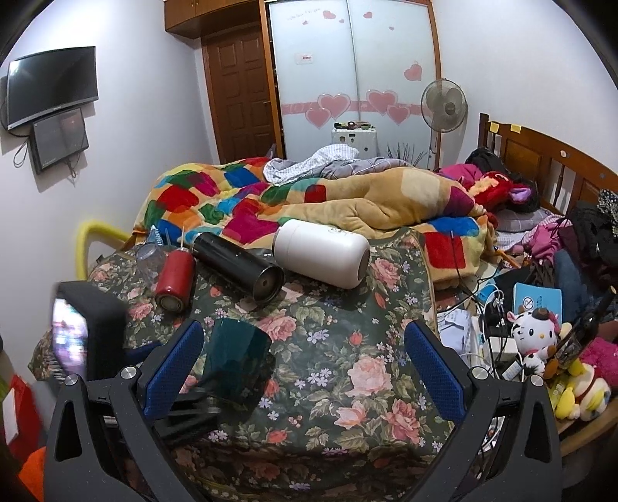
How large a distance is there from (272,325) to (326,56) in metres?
2.169

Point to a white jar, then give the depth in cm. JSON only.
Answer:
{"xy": [322, 253], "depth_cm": 32.9}

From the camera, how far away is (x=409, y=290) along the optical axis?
0.403 metres

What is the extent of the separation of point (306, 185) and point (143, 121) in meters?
1.666

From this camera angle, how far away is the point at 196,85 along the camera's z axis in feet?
6.861

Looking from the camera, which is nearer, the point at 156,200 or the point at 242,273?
the point at 242,273

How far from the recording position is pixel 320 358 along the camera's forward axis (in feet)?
0.901

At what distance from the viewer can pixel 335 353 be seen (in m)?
0.277

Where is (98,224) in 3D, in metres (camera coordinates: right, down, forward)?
(-1.247, -0.192, 1.064)

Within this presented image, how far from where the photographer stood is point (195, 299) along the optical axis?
37.6 centimetres

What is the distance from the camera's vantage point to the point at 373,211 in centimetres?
65.4

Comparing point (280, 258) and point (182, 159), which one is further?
point (182, 159)

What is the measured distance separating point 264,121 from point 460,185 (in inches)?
94.99

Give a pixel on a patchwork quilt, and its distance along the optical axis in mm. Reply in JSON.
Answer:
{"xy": [240, 204], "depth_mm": 804}

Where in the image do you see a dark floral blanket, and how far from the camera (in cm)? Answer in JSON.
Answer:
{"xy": [347, 347], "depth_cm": 28.2}

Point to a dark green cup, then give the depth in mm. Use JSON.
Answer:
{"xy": [235, 363], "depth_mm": 216}

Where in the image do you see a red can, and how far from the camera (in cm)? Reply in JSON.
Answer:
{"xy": [176, 279], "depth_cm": 34.4}

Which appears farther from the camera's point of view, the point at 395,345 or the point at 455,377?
the point at 395,345

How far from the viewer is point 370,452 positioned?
0.578ft

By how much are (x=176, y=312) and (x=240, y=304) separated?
0.111m

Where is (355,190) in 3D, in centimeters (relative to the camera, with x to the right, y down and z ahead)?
(17.2, -20.7, 72.5)

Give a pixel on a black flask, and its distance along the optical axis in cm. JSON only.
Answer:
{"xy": [237, 266], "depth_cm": 34.4}

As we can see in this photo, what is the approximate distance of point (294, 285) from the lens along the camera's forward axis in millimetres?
377
